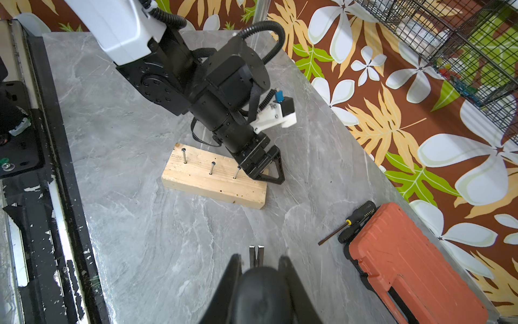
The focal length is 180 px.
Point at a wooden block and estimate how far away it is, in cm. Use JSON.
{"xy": [187, 177], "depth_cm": 34.6}
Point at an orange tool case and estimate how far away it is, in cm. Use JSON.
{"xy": [409, 273], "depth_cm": 36.7}
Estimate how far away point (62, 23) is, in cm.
48.8
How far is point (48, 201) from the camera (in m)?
0.301
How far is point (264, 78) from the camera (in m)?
0.253
